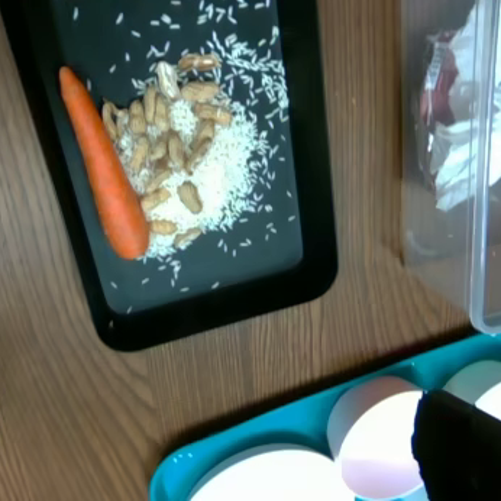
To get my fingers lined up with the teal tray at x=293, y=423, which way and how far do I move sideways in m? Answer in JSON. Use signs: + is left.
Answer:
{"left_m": -0.095}
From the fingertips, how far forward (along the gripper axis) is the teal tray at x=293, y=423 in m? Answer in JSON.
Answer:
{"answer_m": 0.256}
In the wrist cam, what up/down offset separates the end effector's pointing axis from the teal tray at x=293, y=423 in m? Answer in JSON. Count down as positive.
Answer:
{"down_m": 0.280}
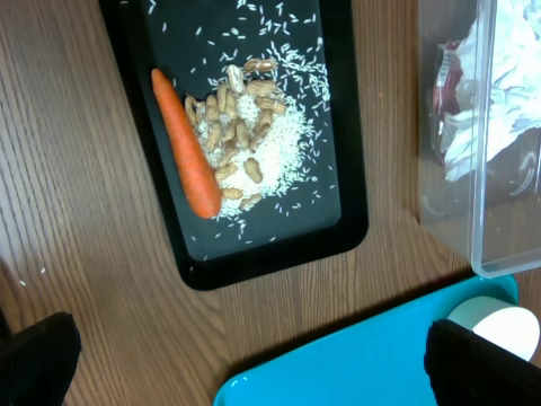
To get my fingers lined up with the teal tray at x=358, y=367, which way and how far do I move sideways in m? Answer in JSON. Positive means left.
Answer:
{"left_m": -0.135}
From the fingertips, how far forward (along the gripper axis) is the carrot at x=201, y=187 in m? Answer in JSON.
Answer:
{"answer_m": 0.227}
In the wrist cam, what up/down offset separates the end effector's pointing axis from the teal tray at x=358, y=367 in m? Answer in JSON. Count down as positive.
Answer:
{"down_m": 0.323}
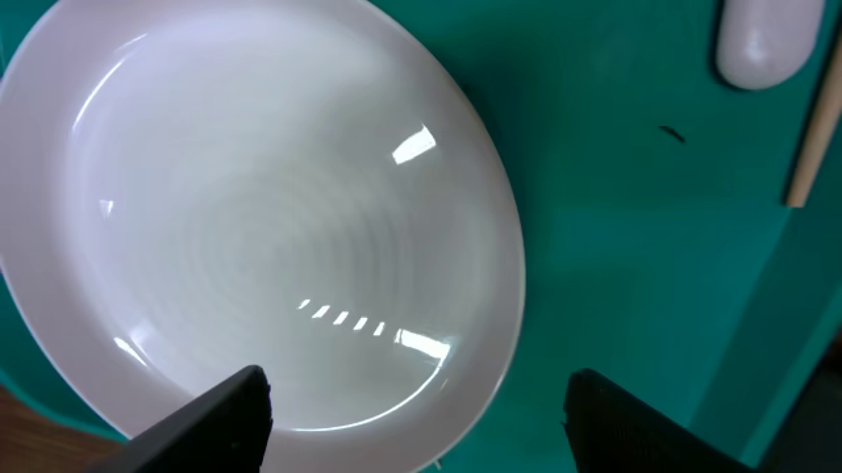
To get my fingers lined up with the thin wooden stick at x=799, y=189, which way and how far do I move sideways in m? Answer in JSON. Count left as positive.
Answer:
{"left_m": -0.112}
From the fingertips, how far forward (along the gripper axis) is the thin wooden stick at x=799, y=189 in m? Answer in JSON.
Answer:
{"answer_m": 0.048}
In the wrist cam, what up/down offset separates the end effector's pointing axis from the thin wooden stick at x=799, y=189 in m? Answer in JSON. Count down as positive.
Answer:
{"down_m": -0.031}
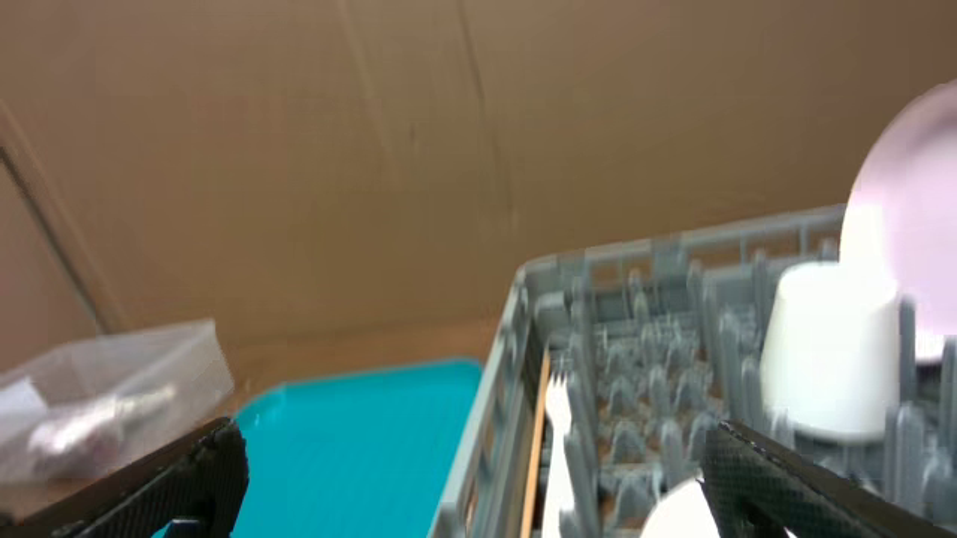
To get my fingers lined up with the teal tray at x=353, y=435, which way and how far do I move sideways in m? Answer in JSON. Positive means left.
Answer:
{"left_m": 0.125}
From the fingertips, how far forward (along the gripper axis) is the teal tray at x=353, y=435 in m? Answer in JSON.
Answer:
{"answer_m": 0.304}
